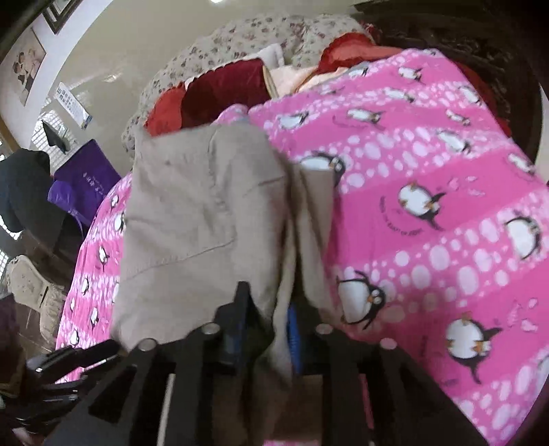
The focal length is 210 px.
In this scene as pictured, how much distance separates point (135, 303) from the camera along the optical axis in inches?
5.93

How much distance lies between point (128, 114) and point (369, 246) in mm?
1303

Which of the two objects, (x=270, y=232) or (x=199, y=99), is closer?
(x=270, y=232)

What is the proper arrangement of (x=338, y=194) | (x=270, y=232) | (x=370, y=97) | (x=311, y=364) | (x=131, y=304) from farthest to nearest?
(x=370, y=97), (x=338, y=194), (x=131, y=304), (x=270, y=232), (x=311, y=364)

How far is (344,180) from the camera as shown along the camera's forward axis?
0.653 ft

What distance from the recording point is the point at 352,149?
20.1 cm

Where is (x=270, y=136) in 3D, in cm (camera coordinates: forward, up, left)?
(28.7, 14.4, -0.8)

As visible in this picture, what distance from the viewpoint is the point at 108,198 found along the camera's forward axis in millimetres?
455

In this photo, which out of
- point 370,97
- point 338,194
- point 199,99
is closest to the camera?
point 338,194

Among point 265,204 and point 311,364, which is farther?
point 265,204

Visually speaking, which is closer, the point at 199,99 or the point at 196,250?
the point at 196,250

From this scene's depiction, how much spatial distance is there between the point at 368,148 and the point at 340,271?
5.26 inches

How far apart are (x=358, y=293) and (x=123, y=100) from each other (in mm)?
1394

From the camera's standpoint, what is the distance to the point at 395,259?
158 millimetres

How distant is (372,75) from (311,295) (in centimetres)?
41.5

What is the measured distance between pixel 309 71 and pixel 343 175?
0.486 metres

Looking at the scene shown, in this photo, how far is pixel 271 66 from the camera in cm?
53.7

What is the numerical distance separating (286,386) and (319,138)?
0.249 metres

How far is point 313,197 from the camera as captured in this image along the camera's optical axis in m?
0.171

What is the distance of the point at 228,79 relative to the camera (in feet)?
1.798

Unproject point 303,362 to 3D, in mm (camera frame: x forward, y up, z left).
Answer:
(65, -46, -14)

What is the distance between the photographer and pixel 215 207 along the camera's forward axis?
164 mm

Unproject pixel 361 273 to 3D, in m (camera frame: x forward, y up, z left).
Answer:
(0.165, -0.033, -0.083)
